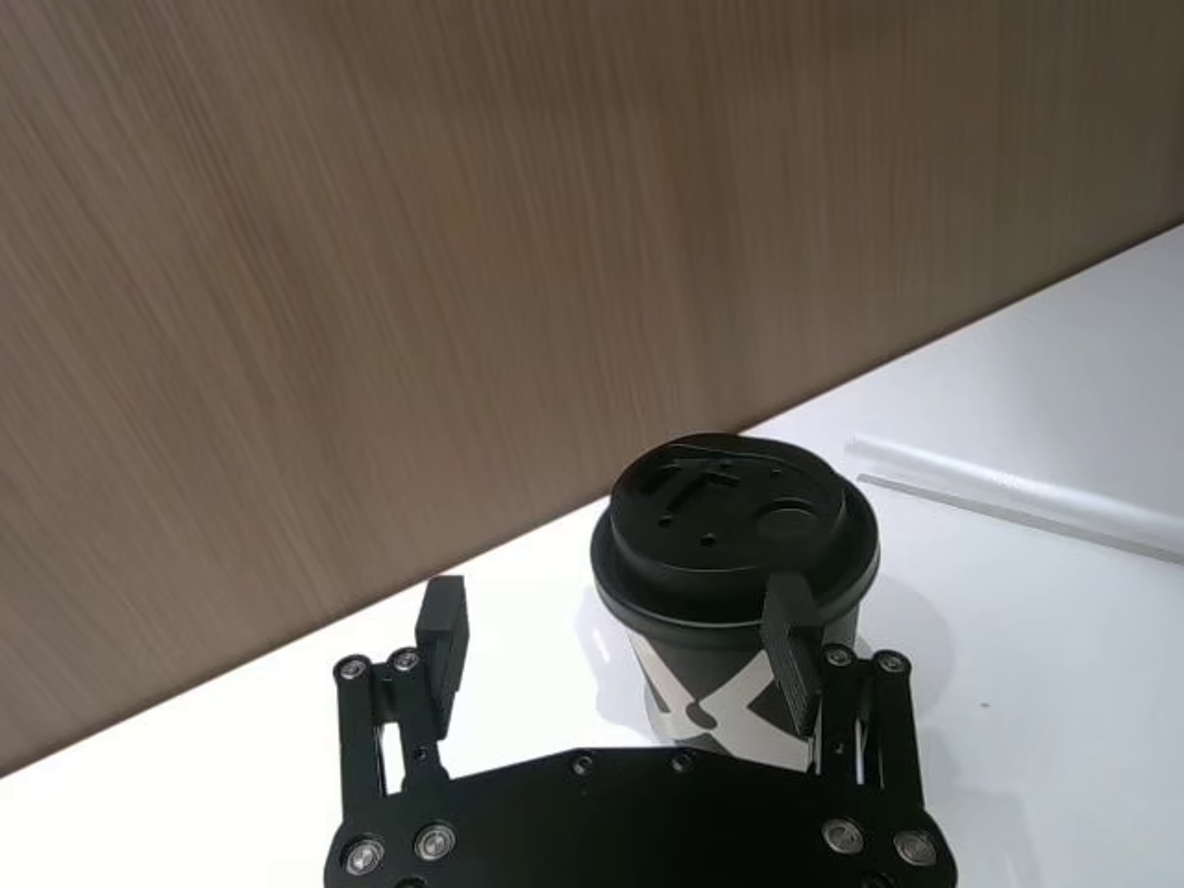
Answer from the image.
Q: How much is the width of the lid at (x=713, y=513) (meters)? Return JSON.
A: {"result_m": 0.080}
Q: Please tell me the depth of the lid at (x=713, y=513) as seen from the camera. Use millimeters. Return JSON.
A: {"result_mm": 208}
